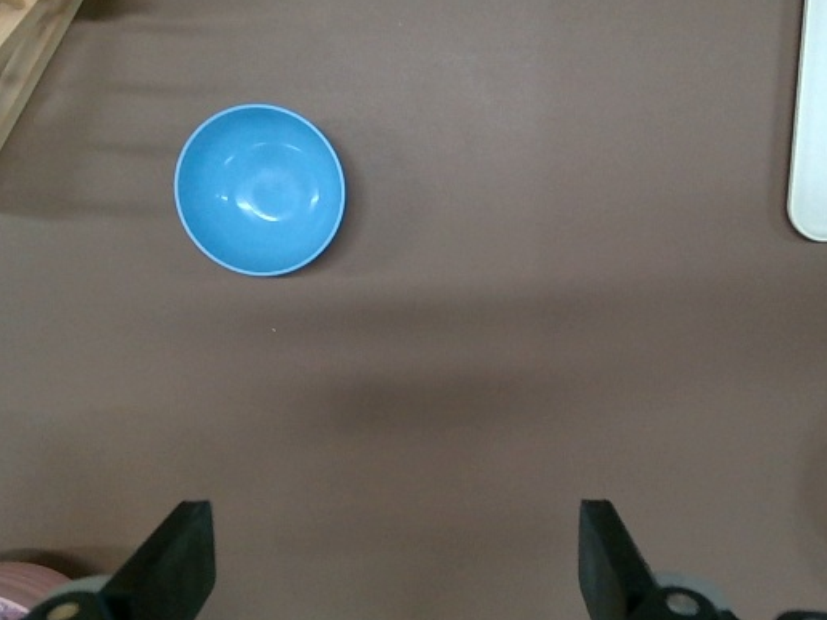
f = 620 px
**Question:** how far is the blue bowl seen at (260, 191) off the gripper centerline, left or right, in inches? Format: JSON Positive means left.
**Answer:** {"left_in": 5.6}

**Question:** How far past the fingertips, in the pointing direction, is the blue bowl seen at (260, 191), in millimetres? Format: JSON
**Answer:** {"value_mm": 378}

